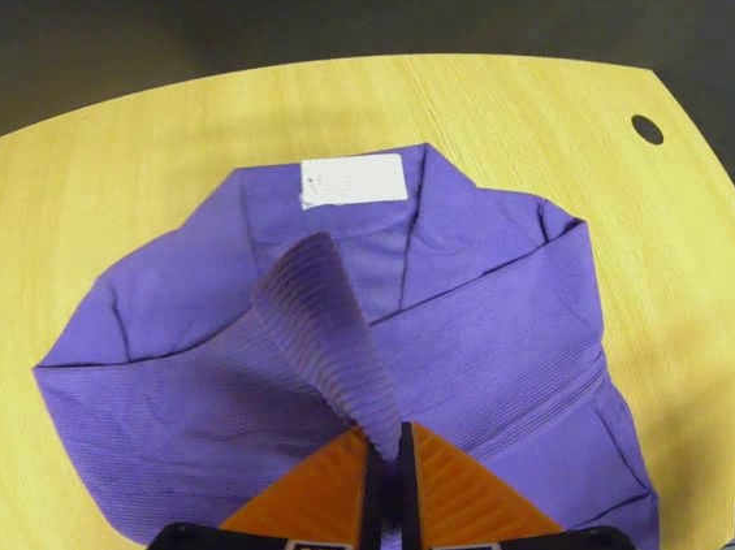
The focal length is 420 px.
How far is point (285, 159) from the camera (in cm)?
33.8
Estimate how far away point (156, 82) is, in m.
0.37
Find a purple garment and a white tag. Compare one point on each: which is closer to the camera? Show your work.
Purple garment: at (211, 372), depth ≈ 24.7 cm
White tag: at (344, 181), depth ≈ 30.6 cm
Compare the depths: 24.7 < 30.6
Answer: purple garment
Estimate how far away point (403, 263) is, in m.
0.29
